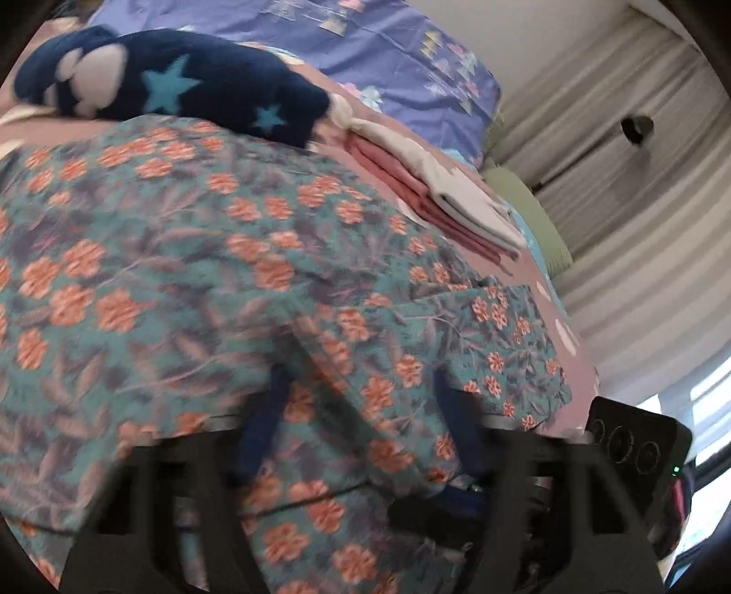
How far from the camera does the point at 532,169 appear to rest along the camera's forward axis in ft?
3.568

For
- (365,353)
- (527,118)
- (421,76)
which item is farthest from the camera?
(527,118)

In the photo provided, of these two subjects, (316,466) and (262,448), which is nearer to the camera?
(262,448)

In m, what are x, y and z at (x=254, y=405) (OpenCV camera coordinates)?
(-0.035, 0.036, 0.083)

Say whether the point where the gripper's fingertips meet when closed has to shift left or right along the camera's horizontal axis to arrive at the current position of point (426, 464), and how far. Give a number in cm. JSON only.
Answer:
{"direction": "right", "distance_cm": 3.3}

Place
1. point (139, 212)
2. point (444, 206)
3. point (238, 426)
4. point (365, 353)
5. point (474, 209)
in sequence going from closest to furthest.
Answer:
point (238, 426)
point (139, 212)
point (365, 353)
point (444, 206)
point (474, 209)

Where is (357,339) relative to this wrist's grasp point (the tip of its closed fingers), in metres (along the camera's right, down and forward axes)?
(-0.002, -0.013, 0.013)

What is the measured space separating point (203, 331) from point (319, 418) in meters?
0.059

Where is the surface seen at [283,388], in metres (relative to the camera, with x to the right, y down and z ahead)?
(-0.030, 0.034, 0.100)

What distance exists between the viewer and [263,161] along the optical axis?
6.46 inches

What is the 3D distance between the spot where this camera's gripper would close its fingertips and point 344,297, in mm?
42

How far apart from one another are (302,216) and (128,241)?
0.100 metres

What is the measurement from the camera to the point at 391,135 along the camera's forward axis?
0.332 metres

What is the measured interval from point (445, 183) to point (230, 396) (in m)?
0.264

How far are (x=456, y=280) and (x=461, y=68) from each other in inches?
41.90

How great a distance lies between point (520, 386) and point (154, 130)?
330 mm

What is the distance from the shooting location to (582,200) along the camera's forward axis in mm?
884

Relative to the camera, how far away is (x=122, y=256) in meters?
0.085

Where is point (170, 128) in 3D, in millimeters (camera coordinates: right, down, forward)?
(-125, -111, 128)

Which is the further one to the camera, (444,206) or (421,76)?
(421,76)

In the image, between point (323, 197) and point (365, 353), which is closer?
point (365, 353)

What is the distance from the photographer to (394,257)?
0.634ft

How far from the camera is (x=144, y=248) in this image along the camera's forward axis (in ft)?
0.304

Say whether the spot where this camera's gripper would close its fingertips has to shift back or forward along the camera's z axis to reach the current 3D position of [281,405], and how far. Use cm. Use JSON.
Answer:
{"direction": "back", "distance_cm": 3.6}

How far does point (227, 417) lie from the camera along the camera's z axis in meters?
0.075

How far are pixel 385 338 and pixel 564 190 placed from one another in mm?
1307

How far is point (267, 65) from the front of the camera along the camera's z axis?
0.158 meters
